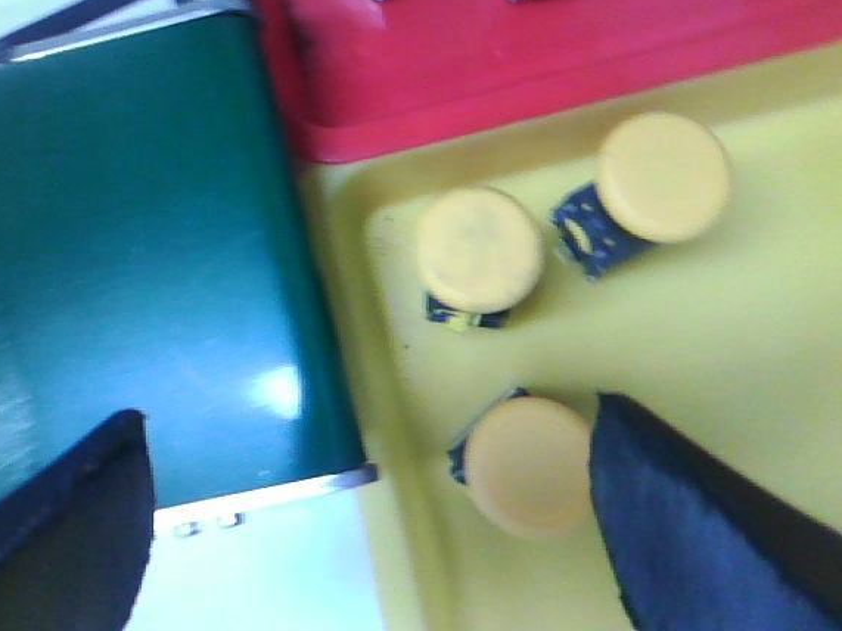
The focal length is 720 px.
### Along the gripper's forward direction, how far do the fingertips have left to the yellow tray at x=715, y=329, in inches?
6.2 inches

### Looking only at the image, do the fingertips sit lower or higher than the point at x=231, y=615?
Higher

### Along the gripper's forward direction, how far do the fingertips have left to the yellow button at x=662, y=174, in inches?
4.4 inches

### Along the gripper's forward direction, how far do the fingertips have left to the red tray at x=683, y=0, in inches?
8.8 inches

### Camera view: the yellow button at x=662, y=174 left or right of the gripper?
Right

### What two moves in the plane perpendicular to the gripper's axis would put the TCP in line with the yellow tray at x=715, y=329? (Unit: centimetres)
Right by 13.0 centimetres, down by 5.2 centimetres

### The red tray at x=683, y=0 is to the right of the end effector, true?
Yep

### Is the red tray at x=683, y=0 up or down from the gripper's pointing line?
Up

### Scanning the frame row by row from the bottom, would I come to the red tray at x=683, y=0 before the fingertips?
Nope

